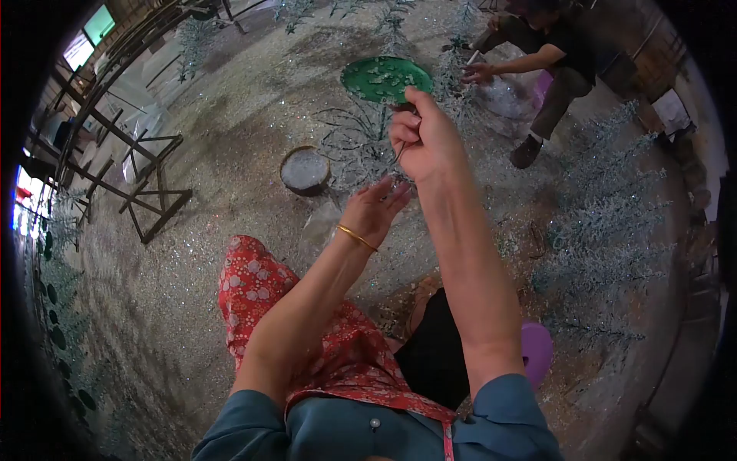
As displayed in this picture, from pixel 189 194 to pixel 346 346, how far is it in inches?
38.37

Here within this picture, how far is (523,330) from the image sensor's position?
1.597ft

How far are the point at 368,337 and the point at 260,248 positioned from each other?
0.246 metres

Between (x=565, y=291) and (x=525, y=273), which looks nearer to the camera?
(x=565, y=291)

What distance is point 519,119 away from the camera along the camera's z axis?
941 mm

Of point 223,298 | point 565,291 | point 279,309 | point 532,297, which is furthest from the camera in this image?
point 532,297

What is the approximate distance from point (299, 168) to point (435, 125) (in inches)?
25.93

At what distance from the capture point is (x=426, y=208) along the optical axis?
0.734ft

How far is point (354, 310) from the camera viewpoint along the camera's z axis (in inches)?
22.82

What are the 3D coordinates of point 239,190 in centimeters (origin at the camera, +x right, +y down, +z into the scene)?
(-55.2, -16.6, 83.6)

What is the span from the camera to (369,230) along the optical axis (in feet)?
0.997

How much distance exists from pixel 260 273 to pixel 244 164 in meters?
0.727

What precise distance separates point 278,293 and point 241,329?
3.59 inches

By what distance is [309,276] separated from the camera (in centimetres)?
28.5

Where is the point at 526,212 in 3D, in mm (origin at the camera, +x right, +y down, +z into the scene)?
(613, -77, 816)

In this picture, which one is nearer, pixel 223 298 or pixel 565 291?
pixel 223 298

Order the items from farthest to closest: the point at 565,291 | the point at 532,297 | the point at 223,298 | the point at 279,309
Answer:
1. the point at 532,297
2. the point at 565,291
3. the point at 223,298
4. the point at 279,309

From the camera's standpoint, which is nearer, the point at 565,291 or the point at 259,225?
the point at 565,291

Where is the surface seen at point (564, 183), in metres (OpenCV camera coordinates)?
(0.891, -0.226, 0.825)

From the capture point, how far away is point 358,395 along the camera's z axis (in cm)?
22.2

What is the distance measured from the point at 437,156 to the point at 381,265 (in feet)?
2.003

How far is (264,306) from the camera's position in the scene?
32.9cm

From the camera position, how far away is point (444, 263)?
24.2 cm
